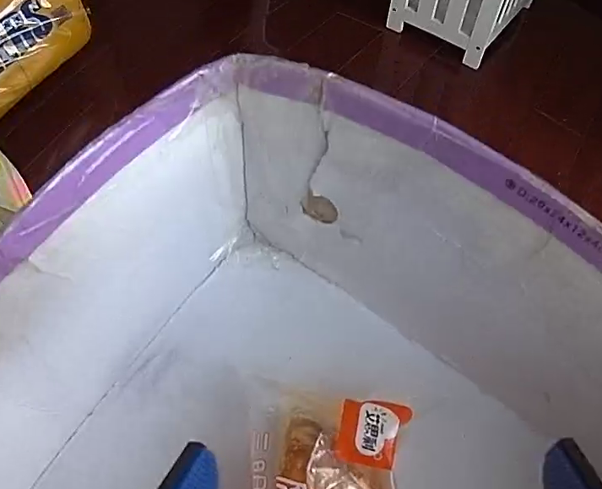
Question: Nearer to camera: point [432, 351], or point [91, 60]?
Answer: Point [432, 351] is closer.

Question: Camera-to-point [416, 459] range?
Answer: Roughly 209 mm from the viewpoint.

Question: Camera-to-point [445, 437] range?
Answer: I'd estimate 214 mm.

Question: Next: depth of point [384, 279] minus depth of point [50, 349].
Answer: About 48 mm.

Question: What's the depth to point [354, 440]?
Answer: Estimated at 164 mm.

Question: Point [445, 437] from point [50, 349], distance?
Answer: 170 mm

